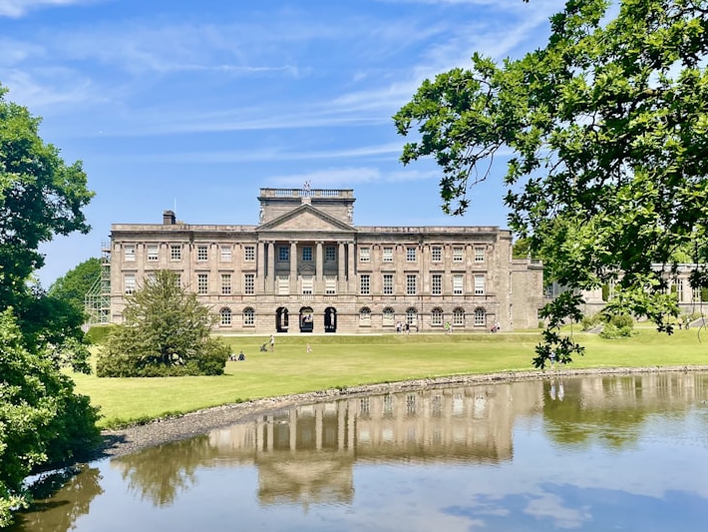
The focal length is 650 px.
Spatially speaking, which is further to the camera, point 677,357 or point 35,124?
point 677,357

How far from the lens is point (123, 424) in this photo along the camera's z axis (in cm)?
2451

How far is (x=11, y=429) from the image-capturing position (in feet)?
46.2

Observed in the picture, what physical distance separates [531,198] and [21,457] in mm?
13349

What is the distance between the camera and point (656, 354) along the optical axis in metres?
51.4

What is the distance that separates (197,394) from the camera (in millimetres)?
30835

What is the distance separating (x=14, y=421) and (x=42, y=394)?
2240 millimetres

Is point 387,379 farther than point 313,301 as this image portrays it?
No

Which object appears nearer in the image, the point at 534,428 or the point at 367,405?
the point at 534,428

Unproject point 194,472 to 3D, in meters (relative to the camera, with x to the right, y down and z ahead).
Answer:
(-4.69, 6.11, 18.99)

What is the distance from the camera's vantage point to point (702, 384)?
3664 cm

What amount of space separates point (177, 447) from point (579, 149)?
18358 millimetres

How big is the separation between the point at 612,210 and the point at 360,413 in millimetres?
22475

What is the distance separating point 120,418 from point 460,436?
42.6 feet

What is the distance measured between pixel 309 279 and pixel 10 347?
65079 mm

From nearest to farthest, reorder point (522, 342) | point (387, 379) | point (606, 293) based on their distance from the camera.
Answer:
point (606, 293), point (387, 379), point (522, 342)

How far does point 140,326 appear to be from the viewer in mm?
38080

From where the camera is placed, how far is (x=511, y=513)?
14.4 meters

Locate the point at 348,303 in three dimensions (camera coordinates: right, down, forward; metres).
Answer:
(-0.62, 4.70, 78.97)

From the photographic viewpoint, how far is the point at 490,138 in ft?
29.8

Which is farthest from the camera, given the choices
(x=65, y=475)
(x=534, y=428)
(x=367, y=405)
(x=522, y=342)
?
(x=522, y=342)

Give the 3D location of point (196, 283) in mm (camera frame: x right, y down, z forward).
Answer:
(-19075, 2285, 79767)

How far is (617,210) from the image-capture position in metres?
7.15
